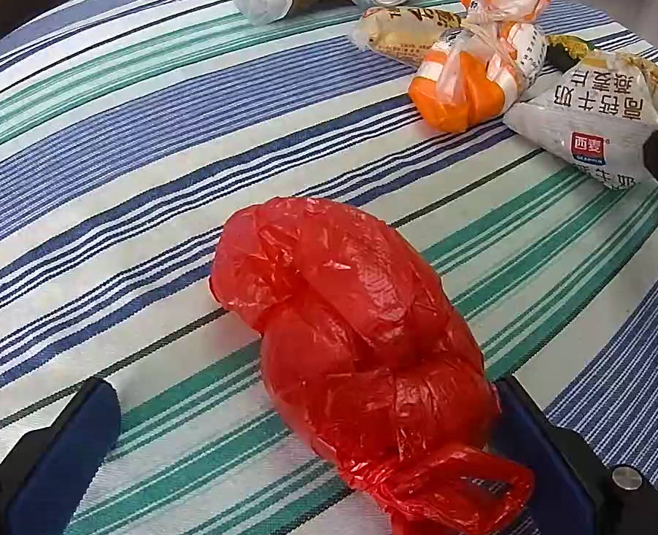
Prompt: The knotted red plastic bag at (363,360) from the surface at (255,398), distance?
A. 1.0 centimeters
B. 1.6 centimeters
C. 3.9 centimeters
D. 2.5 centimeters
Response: C.

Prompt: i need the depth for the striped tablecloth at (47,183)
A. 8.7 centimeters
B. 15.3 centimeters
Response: B.

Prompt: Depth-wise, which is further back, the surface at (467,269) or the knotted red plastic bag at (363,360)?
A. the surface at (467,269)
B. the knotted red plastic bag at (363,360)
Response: A.

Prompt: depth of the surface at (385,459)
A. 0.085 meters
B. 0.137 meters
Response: A.

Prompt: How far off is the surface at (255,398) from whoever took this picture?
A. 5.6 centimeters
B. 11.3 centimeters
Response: B.

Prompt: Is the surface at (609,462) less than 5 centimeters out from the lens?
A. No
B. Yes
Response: A.

